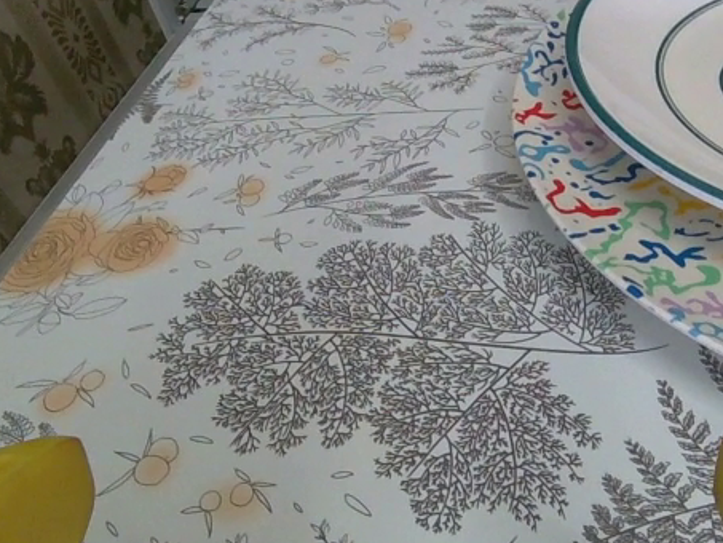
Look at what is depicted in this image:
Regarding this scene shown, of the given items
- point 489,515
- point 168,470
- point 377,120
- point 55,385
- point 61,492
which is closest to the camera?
point 61,492

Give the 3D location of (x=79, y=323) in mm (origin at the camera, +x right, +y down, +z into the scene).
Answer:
(-103, 19, 233)

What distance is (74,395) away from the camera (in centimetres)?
21.2

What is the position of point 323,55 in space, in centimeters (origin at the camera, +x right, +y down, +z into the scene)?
(-2.0, -11.5, 32.4)

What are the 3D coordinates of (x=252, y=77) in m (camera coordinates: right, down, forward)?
(-0.057, -0.102, 0.324)

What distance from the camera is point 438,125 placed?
268 millimetres

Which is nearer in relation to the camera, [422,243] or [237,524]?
[237,524]

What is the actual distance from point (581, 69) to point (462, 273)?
0.08m

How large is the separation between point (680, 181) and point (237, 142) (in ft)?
0.63

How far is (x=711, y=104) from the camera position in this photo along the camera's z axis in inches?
8.33

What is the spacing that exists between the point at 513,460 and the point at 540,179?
3.55 inches

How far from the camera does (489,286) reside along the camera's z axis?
0.680 feet

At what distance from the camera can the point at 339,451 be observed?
7.12 inches

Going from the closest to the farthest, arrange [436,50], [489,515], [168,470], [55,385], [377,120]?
[489,515] → [168,470] → [55,385] → [377,120] → [436,50]

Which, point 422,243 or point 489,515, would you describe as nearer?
point 489,515

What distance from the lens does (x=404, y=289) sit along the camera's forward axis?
0.21 m

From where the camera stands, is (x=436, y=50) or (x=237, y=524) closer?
(x=237, y=524)

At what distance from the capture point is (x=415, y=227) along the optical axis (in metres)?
0.23

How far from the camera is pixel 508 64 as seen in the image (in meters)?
0.29

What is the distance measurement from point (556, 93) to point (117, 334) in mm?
187

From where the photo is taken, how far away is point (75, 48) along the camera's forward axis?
1.276 feet

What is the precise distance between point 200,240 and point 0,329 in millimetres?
80

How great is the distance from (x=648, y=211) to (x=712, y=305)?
4.0cm
